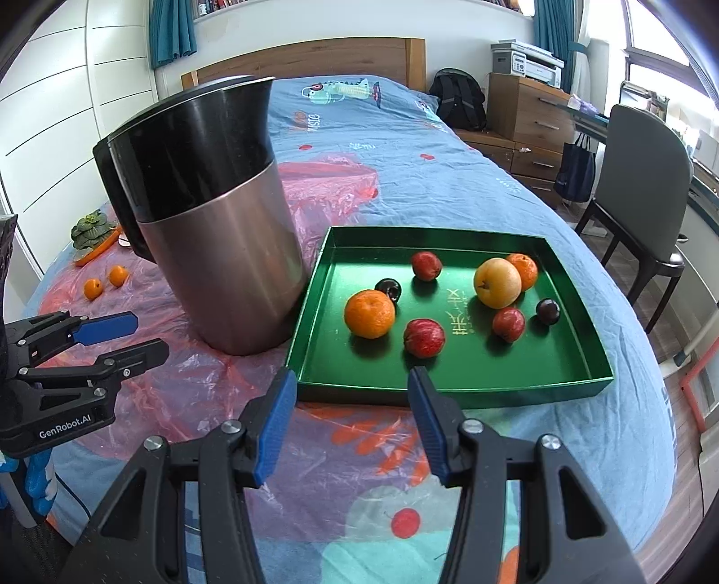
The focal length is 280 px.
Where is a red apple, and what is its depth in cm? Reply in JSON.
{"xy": [423, 335], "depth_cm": 22.1}
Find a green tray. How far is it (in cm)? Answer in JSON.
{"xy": [555, 364], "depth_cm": 21.4}
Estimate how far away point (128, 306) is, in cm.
30.7
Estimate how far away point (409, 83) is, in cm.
125.9
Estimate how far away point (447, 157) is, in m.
0.65
